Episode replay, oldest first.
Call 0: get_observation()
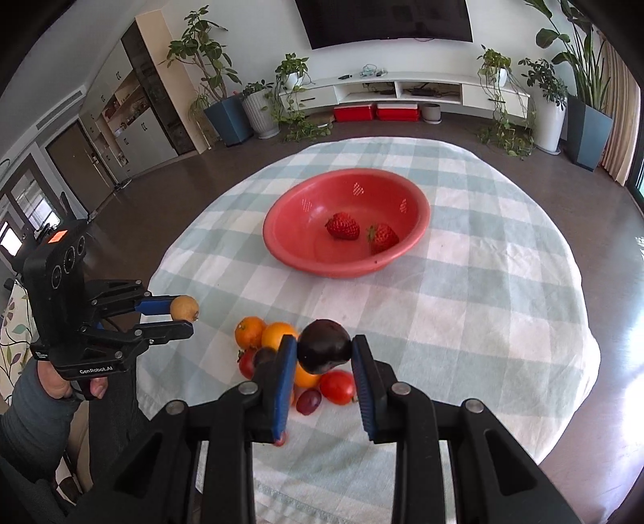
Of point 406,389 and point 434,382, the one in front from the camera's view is point 406,389.
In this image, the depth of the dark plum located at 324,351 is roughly 0.112 metres.
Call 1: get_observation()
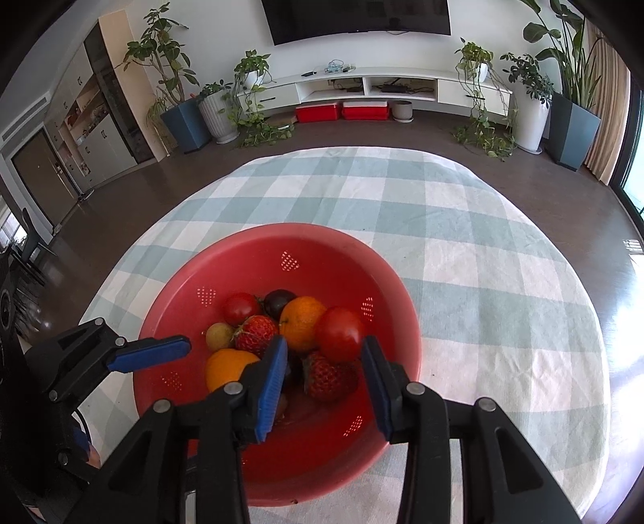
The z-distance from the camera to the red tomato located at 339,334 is 0.144 metres.
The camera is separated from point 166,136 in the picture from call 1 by 2.199 metres.
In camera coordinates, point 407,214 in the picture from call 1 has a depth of 0.260 metres.
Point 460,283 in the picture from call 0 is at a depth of 0.243 metres.
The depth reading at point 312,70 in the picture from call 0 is 1.781 metres.
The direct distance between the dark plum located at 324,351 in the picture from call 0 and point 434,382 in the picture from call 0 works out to 0.140 metres.
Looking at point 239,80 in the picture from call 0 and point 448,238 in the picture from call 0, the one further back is point 239,80 in the picture from call 0.
